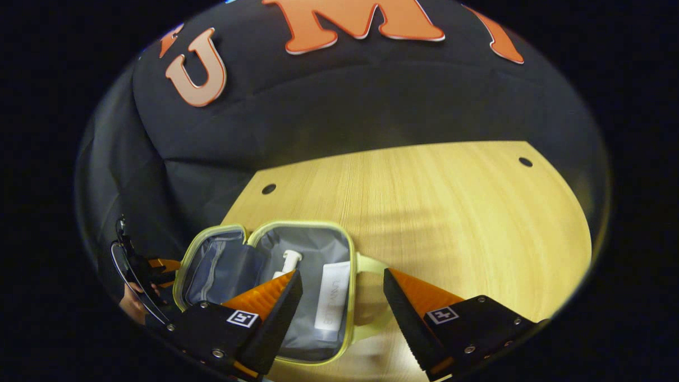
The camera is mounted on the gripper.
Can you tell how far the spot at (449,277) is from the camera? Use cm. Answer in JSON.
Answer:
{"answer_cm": 21.7}
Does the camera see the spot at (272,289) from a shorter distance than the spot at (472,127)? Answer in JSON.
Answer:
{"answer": true}
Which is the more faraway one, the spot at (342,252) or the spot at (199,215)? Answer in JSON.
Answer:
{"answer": "spot at (199,215)"}
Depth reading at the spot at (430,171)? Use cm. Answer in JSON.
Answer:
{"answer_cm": 40.7}
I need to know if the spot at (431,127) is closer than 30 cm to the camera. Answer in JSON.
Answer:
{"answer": false}
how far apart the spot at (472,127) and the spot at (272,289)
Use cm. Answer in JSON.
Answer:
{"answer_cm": 59.2}
